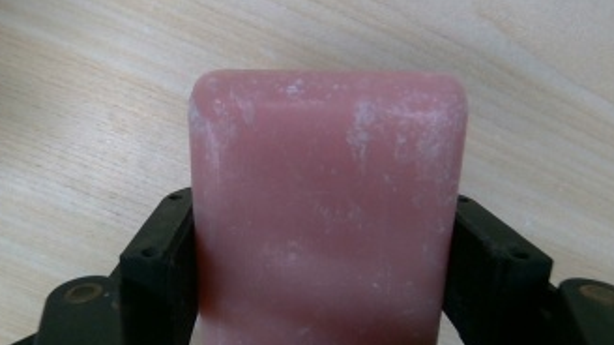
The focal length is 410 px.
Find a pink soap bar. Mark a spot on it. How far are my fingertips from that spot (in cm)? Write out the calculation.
Where the fingertips would meet: at (310, 222), depth ≈ 11.2 cm
Pink soap bar: at (326, 149), depth ≈ 7.0 cm
Forward = object depth − fingertip depth = 7.0 − 11.2 = -4.2 cm
Right of the fingertips ≈ -0.1 cm
Down from the fingertips ≈ -1.6 cm
Total distance = √(forward² + right² + down²) = √((-4.2)² + (-0.1)² + (-1.6)²) = 4.5 cm
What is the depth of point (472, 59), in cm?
12.0
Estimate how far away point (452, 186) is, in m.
0.07
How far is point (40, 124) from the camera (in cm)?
13.6
